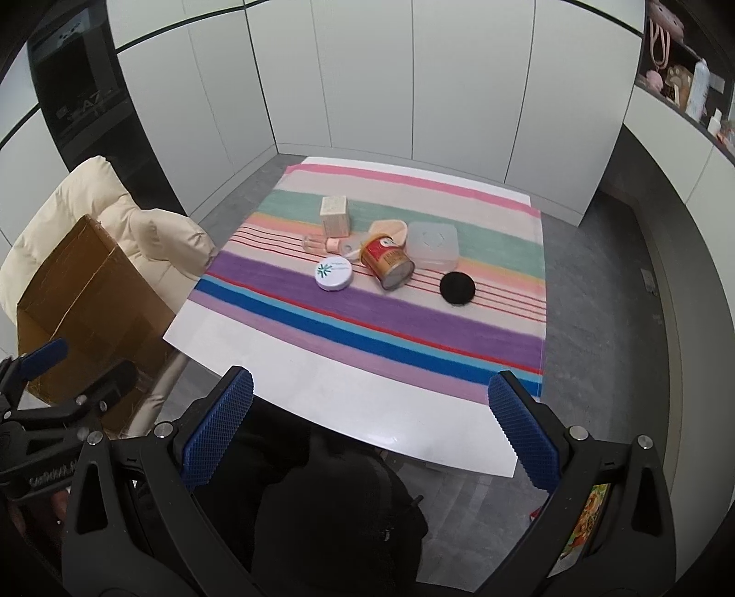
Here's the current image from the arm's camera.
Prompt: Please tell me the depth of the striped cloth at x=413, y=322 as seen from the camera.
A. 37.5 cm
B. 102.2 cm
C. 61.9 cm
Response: A

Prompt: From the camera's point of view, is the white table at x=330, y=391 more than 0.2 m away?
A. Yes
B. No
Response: A

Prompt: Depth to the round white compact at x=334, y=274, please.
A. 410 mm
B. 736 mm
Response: A

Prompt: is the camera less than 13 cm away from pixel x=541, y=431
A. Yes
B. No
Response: A

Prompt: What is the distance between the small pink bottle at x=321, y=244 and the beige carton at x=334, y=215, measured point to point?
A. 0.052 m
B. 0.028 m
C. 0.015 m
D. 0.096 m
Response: A

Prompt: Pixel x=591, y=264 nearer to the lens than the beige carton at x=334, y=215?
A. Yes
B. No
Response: B

